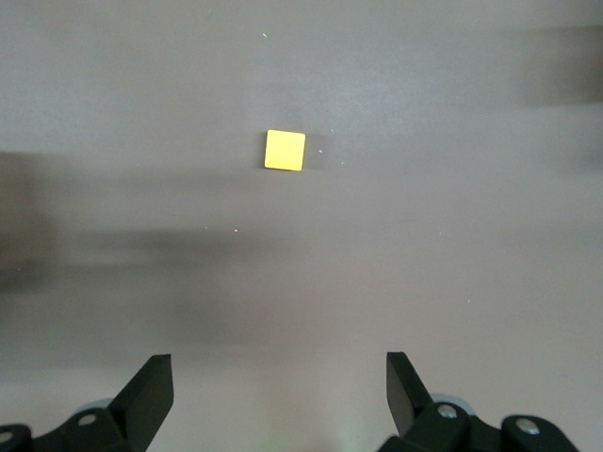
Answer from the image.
Question: Compute the depth of point column 137, row 33 in camera coordinates. Write numbers in words.
Answer: Nineteen inches

Question: Kindly provide the distance between point column 145, row 421 and point column 137, row 33. Write numbers in words.
Answer: Twenty inches

Question: Any idea how far the block seen at column 285, row 152 is from point column 104, row 111? Write numbers in words.
Answer: Ten inches

Question: Tell me whether point column 145, row 421 is closer to the camera than the block seen at column 285, row 152. Answer yes or no.
Answer: Yes

Question: By how much does the camera's distance to point column 104, row 111 exceed its distance to point column 428, row 419? Write numbers in words.
Answer: Sixteen inches

Question: Say the depth of point column 302, row 19. Write numbers in words.
Answer: Nineteen inches

Question: Estimate the distance between the camera and point column 171, row 189. Write numbers in words.
Answer: Twenty-one inches

Question: Roughly how far is point column 171, row 189 from point column 302, row 19 in the actual scene? Write numbers in words.
Answer: Twelve inches

